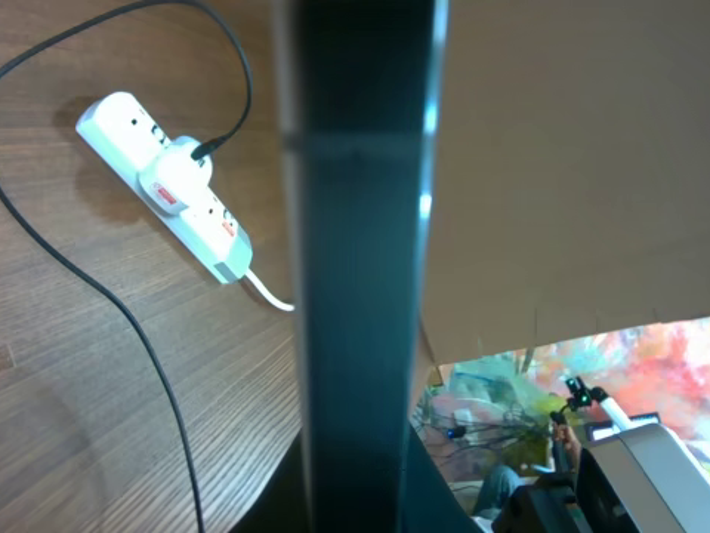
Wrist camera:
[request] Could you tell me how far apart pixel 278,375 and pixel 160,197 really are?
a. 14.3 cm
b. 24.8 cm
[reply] b
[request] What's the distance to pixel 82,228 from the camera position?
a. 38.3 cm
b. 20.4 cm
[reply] a
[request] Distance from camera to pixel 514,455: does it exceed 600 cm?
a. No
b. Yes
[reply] a
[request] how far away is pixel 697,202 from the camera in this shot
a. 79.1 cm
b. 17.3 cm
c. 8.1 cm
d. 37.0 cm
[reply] a
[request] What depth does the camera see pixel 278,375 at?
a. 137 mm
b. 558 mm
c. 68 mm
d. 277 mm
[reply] b
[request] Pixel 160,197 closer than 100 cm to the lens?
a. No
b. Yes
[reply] b
